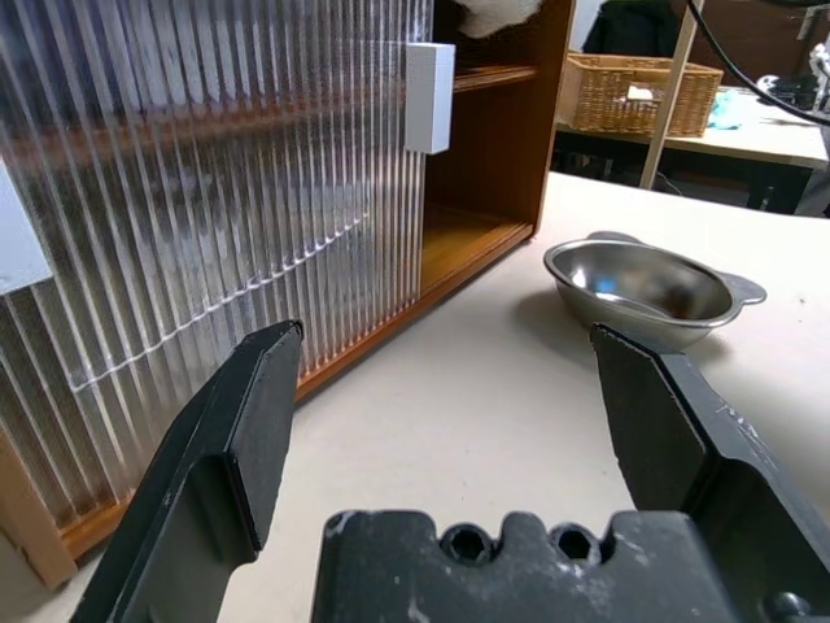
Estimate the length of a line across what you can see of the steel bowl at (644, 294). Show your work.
True span: about 13.6 cm
Edges: (543, 257), (725, 324)
Span in pixels = sqrt((725 - 543)^2 + (324 - 257)^2) = 194 px
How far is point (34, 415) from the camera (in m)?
0.18
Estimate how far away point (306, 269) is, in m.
0.27
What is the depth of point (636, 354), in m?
0.09
